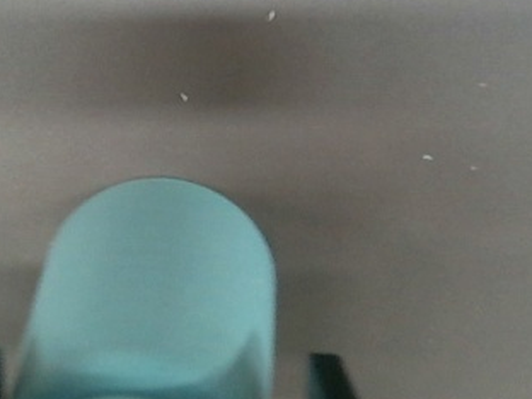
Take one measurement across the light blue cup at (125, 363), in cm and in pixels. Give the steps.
Real size ≈ 5.5 cm
Edges: (20, 355), (272, 376)
Size in the image = √((272 − 20)² + (376 − 355)²) = 253 px
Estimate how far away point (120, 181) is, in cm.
20.4
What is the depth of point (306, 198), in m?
0.20
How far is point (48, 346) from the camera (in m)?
0.13
